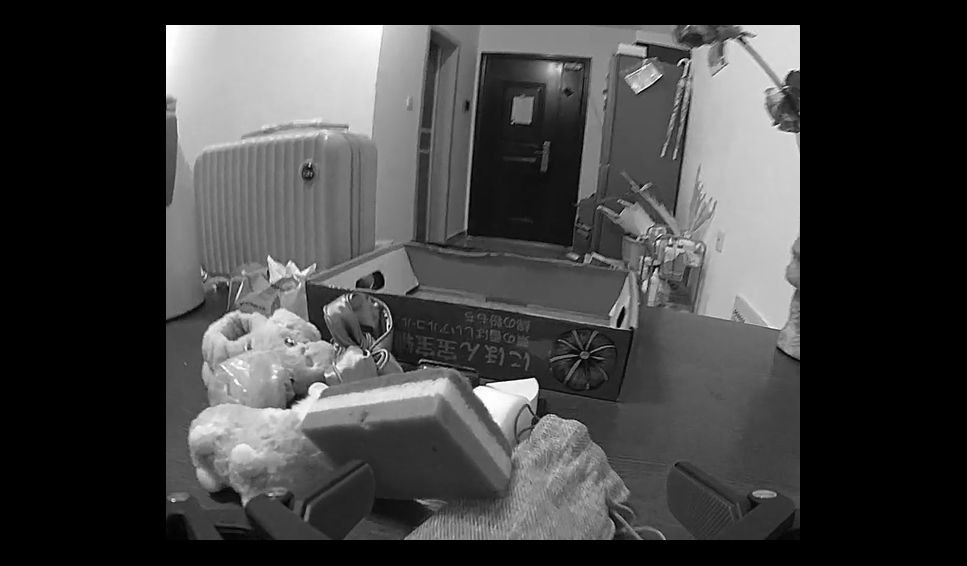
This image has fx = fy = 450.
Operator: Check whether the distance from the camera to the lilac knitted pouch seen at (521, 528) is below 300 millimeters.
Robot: Yes.
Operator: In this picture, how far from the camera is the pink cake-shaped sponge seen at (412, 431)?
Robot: 193 millimeters.
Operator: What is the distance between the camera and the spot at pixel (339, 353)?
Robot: 381 millimeters.
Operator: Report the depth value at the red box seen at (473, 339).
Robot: 403 millimeters.
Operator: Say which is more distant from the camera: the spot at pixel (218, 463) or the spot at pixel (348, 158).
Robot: The spot at pixel (348, 158).
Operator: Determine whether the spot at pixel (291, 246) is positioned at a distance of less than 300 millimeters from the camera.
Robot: No.
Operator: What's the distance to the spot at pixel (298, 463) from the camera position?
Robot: 221 millimeters.
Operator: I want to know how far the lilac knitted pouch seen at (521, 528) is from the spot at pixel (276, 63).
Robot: 3491 millimeters.
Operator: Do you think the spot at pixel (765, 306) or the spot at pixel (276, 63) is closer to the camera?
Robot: The spot at pixel (765, 306).
